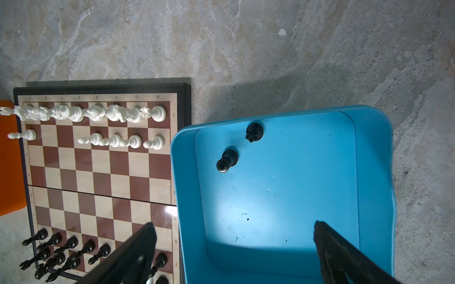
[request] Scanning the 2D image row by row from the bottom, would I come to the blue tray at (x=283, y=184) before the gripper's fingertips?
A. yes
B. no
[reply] B
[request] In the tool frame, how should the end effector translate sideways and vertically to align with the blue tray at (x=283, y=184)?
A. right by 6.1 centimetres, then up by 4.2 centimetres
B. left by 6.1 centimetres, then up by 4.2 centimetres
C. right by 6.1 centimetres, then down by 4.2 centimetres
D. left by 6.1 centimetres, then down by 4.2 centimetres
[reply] C
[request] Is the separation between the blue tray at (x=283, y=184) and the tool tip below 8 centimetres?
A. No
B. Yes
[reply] A
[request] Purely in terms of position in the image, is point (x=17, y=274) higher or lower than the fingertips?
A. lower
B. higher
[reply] A
